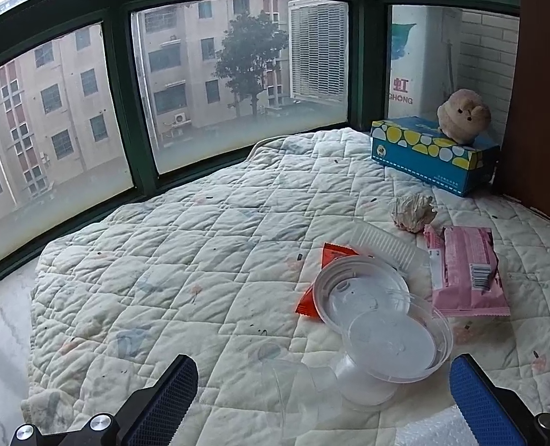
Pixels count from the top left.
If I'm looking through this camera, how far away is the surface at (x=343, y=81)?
It's roughly 0.819 m from the lens.
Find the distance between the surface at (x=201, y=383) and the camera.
Approximately 0.254 m.
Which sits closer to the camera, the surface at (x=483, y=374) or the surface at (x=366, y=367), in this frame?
It's the surface at (x=483, y=374).
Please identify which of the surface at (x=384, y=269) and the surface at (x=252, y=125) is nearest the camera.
The surface at (x=384, y=269) is in front.
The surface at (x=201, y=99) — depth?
Depth: 0.649 m.
